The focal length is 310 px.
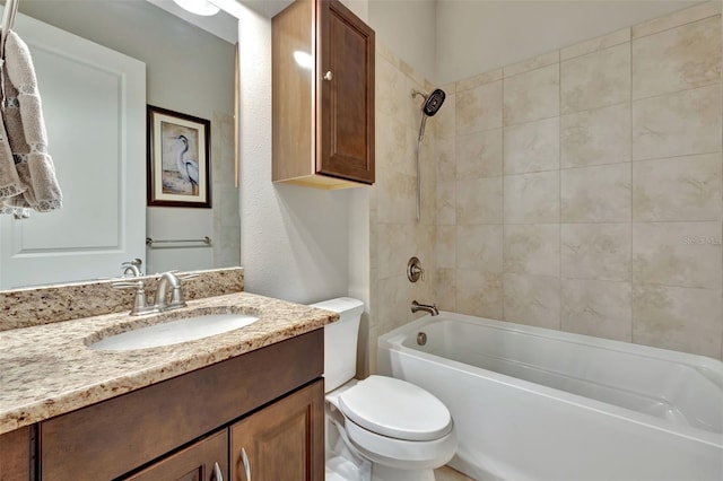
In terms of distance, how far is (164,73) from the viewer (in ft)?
3.51

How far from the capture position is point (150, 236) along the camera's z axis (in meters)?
1.03

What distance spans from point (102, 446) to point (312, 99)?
3.69ft

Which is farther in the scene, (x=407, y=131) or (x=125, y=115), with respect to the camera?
(x=407, y=131)

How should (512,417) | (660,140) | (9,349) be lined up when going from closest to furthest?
1. (9,349)
2. (512,417)
3. (660,140)

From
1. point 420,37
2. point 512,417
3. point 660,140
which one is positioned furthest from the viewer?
point 420,37

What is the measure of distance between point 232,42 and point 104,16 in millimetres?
407

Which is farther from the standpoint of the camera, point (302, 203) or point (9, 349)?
point (302, 203)

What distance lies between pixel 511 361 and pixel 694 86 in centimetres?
170

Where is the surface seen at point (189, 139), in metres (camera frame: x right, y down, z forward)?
(-0.63, -0.37, 1.13)

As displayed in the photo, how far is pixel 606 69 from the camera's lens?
1.69 m

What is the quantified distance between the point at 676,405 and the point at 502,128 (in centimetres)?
171

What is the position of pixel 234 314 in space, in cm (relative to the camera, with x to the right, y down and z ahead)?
(-42, 24, 101)

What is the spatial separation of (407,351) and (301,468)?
859 millimetres

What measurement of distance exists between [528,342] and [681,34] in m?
1.77

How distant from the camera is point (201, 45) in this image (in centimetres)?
117

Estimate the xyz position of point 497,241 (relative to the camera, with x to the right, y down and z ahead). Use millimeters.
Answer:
(916, 4, 2062)

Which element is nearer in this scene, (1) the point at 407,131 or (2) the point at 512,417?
(2) the point at 512,417

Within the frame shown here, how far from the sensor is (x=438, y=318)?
2.12 metres

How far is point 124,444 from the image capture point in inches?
20.6

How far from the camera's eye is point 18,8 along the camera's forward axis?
2.63 ft

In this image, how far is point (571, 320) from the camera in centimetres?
181

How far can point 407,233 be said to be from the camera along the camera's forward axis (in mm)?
1957
